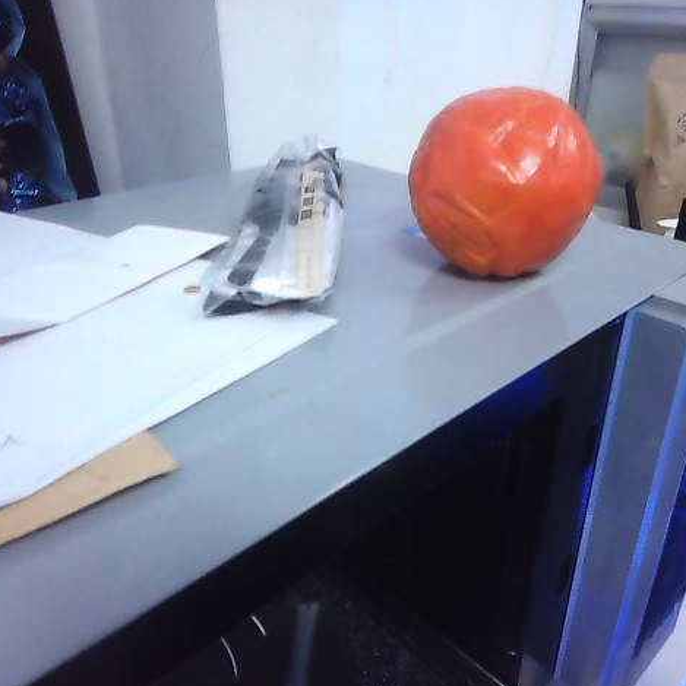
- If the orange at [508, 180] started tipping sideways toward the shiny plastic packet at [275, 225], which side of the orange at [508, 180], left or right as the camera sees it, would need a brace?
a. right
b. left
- b
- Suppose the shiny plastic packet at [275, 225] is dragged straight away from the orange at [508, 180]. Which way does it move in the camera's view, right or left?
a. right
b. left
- b
